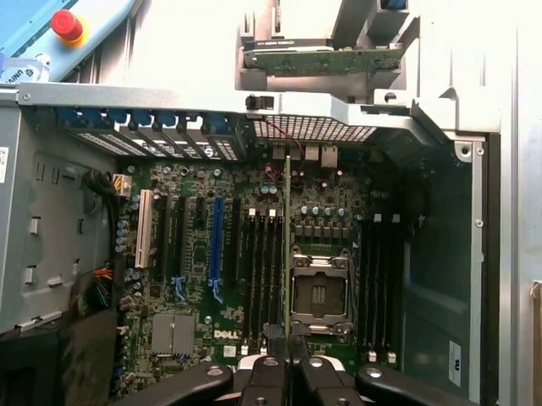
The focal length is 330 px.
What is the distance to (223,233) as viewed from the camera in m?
0.38

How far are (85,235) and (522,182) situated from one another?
0.50 m

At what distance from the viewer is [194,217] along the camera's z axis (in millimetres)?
377

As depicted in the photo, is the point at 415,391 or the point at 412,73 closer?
the point at 415,391

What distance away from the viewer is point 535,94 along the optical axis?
40.5 cm

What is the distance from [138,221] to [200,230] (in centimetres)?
7.1

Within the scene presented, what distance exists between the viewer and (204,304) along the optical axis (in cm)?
37.0

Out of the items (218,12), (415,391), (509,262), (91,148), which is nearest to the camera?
(415,391)

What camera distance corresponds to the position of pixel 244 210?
37.7 centimetres

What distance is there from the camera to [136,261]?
1.183ft

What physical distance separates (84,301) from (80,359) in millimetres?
50

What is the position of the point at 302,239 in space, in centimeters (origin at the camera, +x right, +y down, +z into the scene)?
(3.6, 3.7, 37.3)

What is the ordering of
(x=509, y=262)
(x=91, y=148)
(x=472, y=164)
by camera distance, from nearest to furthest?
(x=472, y=164), (x=91, y=148), (x=509, y=262)

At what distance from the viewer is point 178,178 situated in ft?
1.25

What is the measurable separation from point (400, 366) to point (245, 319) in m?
0.17

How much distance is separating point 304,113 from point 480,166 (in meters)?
0.13

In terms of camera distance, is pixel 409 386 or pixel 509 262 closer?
pixel 409 386

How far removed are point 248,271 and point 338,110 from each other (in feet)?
0.68

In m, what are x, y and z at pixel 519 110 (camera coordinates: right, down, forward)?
(0.305, -0.119, 0.404)

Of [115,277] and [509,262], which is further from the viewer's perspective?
[509,262]

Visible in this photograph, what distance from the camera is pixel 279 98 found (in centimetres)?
23.3

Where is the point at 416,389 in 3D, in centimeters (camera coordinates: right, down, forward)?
(3.6, 4.5, 8.2)

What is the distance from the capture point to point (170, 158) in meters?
0.38
